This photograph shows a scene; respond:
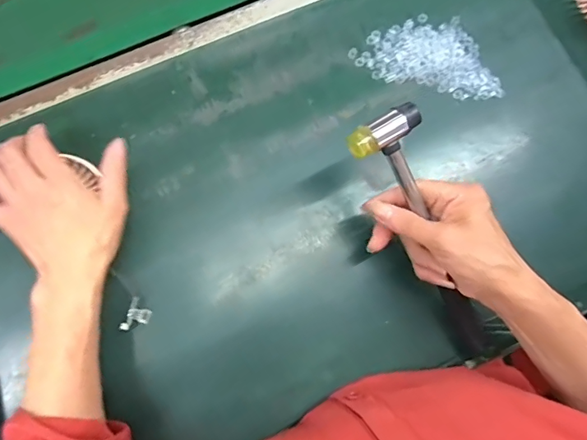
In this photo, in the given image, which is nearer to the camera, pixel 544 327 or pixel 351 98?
pixel 544 327

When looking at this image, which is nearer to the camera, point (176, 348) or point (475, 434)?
point (475, 434)

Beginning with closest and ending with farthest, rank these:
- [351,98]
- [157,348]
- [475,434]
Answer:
[475,434]
[157,348]
[351,98]

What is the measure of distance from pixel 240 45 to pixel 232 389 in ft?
1.144

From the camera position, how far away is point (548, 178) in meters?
0.490

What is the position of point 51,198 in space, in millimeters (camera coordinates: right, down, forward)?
(-202, -18, 349)

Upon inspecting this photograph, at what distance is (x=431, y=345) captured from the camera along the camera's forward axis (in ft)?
1.448

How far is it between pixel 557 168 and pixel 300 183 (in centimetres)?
26.7

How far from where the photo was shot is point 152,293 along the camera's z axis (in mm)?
413

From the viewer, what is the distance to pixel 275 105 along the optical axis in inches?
18.50

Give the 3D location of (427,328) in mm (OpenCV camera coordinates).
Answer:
(126, 103, 445)

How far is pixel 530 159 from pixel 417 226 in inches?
7.76

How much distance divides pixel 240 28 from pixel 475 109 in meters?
0.267

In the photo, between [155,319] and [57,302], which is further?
[155,319]

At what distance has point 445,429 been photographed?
12.35 inches

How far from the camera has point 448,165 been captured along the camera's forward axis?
485mm

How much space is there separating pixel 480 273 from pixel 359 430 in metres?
0.147

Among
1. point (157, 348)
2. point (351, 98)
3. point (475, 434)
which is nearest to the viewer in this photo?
point (475, 434)

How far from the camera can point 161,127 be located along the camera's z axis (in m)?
0.443

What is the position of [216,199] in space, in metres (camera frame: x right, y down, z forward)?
(-0.079, -0.021, 0.443)

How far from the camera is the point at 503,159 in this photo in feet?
1.591

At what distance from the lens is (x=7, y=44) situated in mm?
510

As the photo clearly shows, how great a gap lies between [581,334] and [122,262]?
380 millimetres
